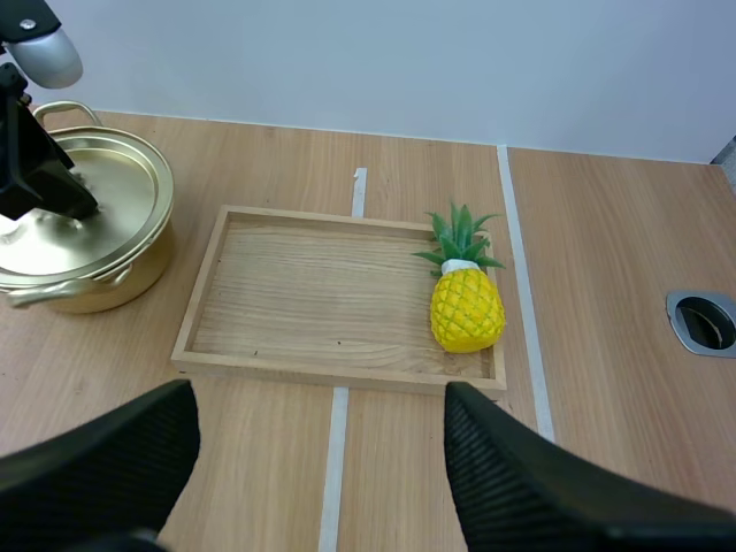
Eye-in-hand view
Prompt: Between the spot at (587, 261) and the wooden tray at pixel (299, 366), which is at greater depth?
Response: spot at (587, 261)

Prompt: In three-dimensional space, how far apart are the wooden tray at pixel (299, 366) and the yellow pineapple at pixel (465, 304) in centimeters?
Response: 13.6

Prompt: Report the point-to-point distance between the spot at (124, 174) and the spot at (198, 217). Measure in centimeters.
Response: 8.2

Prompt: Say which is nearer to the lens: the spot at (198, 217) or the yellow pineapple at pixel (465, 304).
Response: yellow pineapple at pixel (465, 304)

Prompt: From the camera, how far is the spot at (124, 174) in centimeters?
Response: 37.9

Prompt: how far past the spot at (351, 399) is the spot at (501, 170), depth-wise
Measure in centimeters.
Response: 15.3

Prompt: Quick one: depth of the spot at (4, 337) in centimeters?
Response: 36.6

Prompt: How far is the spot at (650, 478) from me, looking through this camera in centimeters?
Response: 33.8

